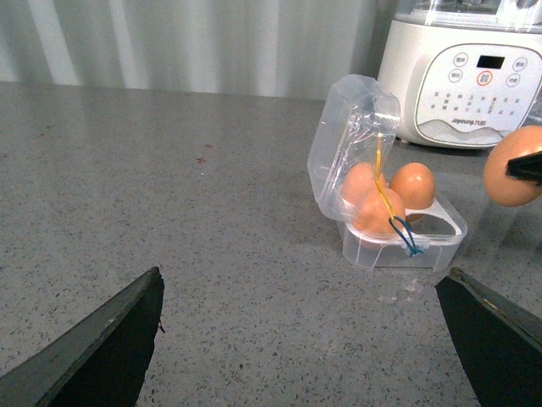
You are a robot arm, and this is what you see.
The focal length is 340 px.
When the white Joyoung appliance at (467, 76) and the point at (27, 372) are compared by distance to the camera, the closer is the point at (27, 372).
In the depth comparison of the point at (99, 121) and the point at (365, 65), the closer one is the point at (99, 121).
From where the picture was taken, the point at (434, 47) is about 435 mm away.
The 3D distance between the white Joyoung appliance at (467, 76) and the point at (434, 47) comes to 56 mm.
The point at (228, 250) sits 288 mm from the camera.
